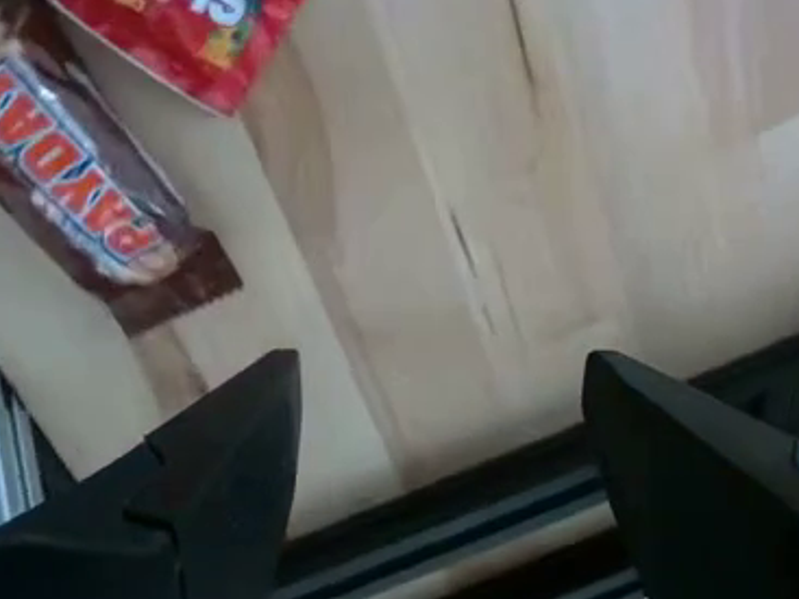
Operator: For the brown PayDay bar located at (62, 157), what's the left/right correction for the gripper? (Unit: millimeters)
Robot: Left: 93 millimeters
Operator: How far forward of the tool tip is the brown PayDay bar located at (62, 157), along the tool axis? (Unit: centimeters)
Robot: ~7.5 centimeters
